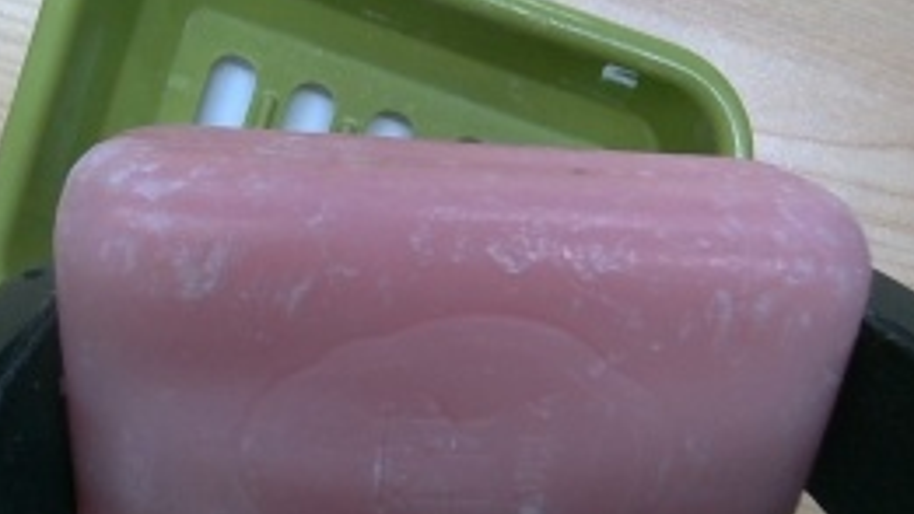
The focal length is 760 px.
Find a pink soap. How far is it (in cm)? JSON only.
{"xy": [457, 361], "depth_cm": 6.7}
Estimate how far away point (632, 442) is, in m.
0.070
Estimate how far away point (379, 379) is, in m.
0.067
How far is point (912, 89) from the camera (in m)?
0.169
